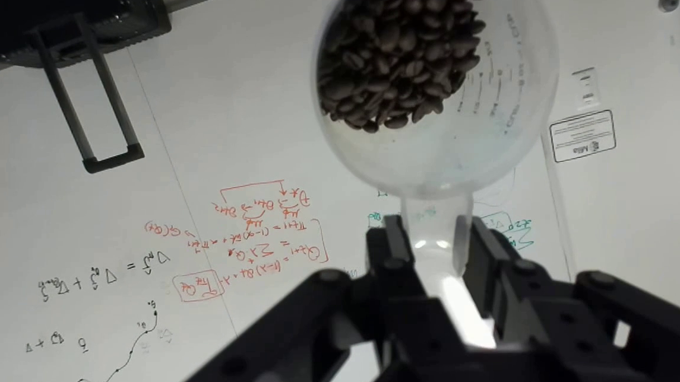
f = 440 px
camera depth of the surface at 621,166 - 461 mm.
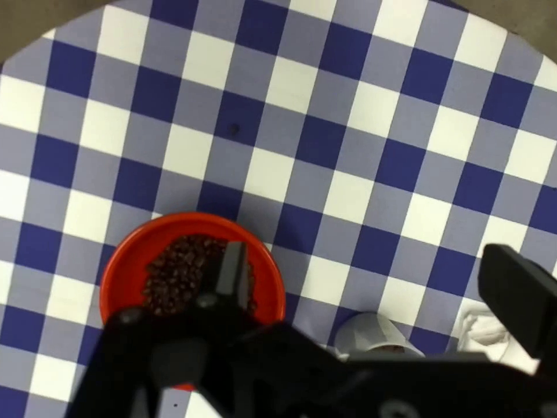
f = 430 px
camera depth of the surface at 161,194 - 415 mm.
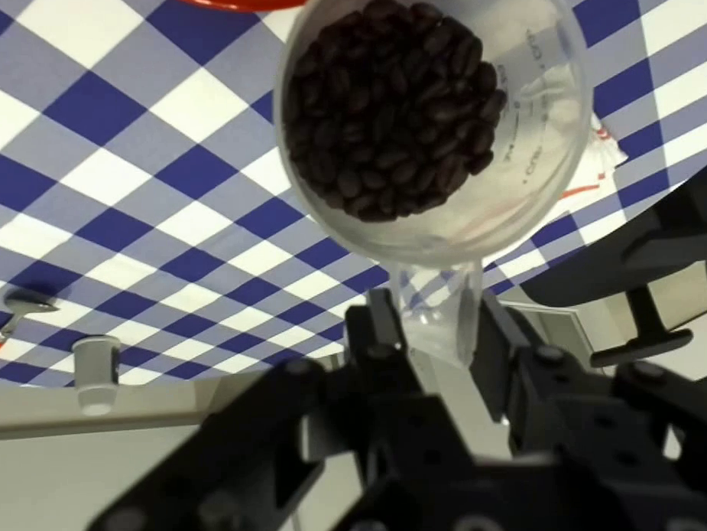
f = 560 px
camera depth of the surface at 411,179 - 178 mm.
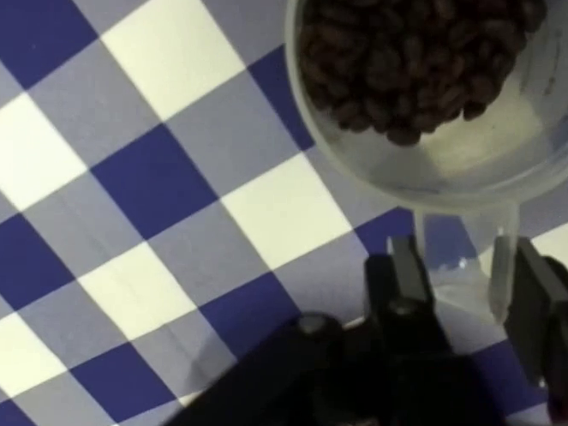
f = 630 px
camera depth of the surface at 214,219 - 279 mm.
